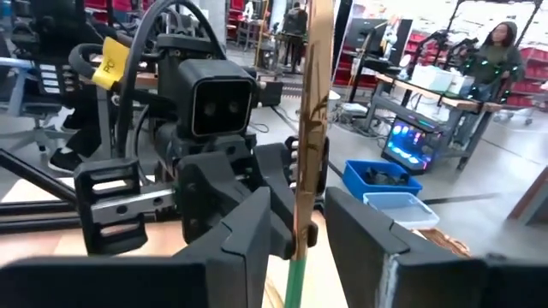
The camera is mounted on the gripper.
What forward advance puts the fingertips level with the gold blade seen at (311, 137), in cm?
0.9 centimeters
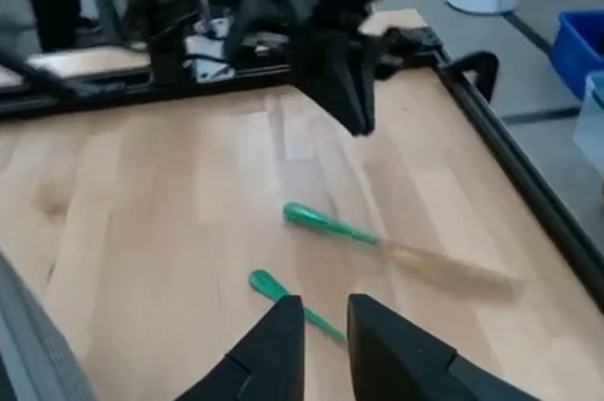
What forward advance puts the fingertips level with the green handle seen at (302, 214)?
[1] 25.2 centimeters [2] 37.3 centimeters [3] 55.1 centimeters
[2] 37.3 centimeters
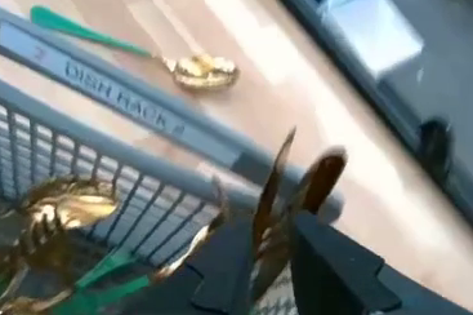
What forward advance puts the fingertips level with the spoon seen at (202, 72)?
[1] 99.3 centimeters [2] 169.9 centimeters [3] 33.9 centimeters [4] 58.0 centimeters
[3] 33.9 centimeters
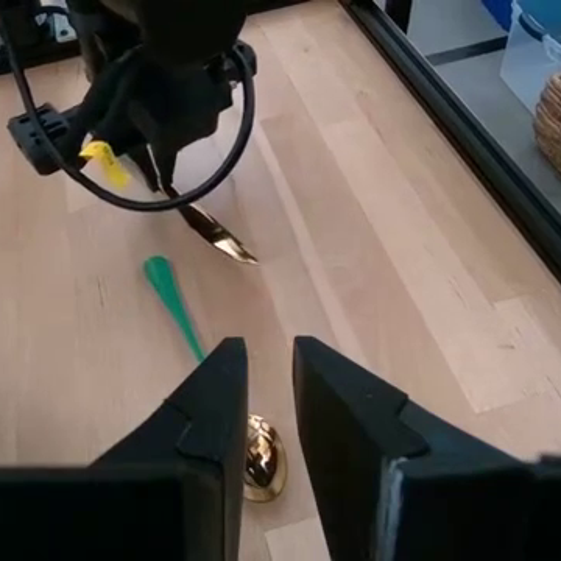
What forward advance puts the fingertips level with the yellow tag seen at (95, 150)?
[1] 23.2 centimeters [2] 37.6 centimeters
[1] 23.2 centimeters
